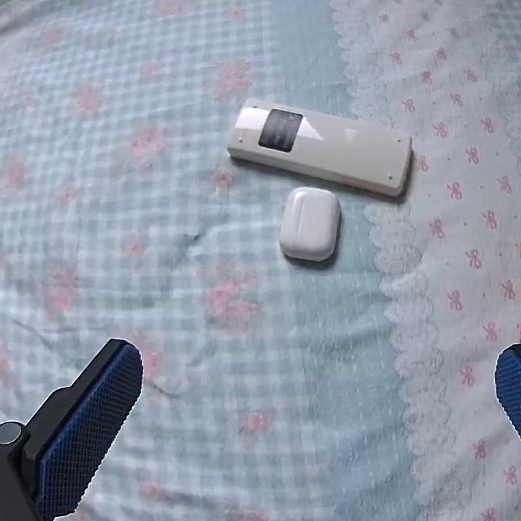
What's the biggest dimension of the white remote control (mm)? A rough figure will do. 153 mm.
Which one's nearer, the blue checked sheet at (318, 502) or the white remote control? The blue checked sheet.
